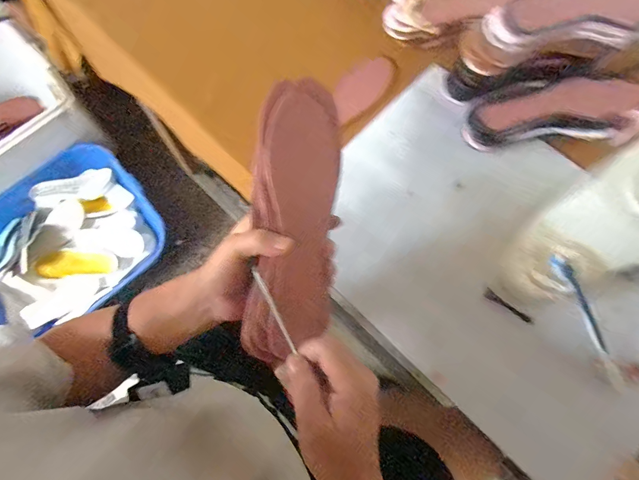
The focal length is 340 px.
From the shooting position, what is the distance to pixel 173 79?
0.95m

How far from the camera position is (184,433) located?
0.33 meters

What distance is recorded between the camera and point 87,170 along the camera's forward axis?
3.583 ft

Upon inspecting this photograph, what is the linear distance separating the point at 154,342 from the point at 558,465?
1.668 ft

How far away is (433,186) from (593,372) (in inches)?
11.87

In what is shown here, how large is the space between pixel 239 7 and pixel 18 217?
3.242 feet

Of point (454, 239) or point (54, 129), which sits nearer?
point (454, 239)

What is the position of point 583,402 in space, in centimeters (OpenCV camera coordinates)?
(32.6, 20.3, 45.5)

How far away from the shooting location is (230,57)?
1003mm

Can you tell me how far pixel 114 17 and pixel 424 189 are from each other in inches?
31.71

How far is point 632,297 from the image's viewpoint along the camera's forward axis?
0.48 m

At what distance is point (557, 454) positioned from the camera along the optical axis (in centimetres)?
45.1

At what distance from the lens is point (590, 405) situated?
1.480 feet

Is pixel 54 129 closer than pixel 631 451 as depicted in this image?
No

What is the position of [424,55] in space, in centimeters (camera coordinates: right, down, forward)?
(17.1, -30.6, 59.3)

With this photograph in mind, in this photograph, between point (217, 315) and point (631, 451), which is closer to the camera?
point (217, 315)

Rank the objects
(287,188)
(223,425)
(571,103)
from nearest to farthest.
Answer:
(287,188) → (223,425) → (571,103)

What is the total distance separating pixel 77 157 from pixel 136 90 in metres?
0.34

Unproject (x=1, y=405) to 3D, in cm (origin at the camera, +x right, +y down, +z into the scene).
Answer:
(-24.5, 12.7, 23.7)

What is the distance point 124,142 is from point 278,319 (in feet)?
3.35

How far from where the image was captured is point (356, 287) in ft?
1.62

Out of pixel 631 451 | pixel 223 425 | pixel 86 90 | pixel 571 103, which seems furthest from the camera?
pixel 86 90

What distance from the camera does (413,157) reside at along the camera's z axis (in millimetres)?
520
